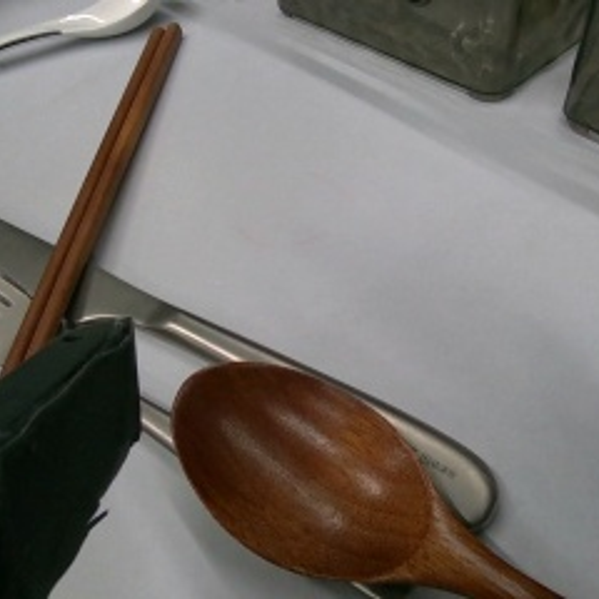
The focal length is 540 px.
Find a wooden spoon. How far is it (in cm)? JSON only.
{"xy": [308, 477], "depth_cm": 12.1}
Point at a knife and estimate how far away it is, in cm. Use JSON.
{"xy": [18, 253], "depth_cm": 20.0}
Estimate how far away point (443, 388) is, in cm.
14.9
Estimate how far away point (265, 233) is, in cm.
19.5
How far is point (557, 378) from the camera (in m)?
0.145
